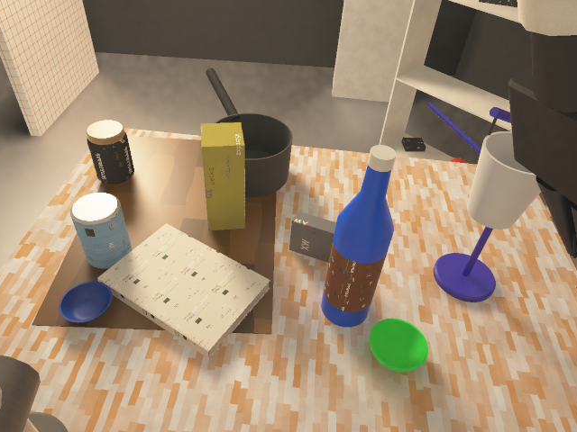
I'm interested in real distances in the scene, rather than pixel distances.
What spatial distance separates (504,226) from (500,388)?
0.834ft

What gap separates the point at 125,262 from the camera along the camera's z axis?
729 millimetres

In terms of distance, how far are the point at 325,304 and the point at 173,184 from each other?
41.9cm

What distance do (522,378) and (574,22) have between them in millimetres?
595

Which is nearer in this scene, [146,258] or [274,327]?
[274,327]

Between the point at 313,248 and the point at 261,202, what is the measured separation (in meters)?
0.173

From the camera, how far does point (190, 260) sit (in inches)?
29.15

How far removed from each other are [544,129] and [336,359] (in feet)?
1.568

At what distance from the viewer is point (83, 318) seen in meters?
0.668

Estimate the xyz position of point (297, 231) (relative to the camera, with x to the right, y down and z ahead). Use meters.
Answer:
(0.016, 0.027, 0.765)

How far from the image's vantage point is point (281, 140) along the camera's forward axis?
3.153 feet

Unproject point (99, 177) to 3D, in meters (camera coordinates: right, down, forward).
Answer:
(-0.379, -0.077, 0.894)

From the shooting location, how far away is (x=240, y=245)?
80.2cm

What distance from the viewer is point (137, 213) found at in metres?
0.844

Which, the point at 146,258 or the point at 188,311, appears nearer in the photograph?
the point at 188,311

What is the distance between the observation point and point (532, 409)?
24.19 inches

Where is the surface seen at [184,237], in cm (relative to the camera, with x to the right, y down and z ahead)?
(-18.2, 3.7, 77.8)

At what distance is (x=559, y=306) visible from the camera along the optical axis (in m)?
0.749

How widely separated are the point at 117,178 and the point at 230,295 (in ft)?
1.230

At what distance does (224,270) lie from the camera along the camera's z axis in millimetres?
730
